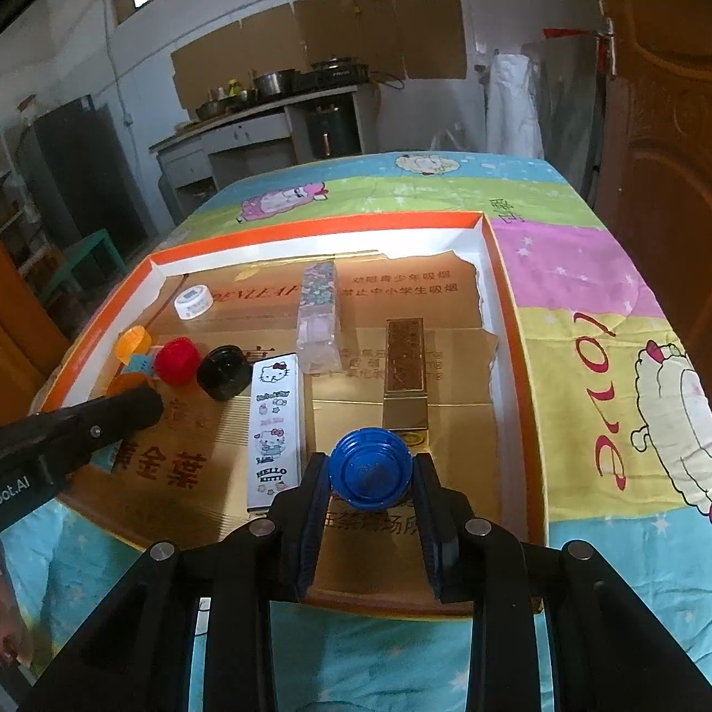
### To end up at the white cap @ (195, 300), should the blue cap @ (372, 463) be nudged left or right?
Left.

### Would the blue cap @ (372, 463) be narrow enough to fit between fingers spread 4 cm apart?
Yes.

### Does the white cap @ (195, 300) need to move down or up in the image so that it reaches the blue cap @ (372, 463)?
Down.

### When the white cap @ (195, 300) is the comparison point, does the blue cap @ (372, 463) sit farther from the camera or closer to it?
Closer.

